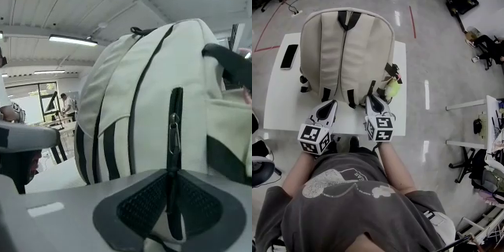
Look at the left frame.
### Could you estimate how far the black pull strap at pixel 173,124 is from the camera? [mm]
107mm

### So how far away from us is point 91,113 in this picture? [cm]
20.7cm

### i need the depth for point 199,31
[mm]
129mm

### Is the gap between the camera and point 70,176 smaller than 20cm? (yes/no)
no

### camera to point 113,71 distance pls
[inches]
8.1in

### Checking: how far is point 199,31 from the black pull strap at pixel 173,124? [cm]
16.8cm

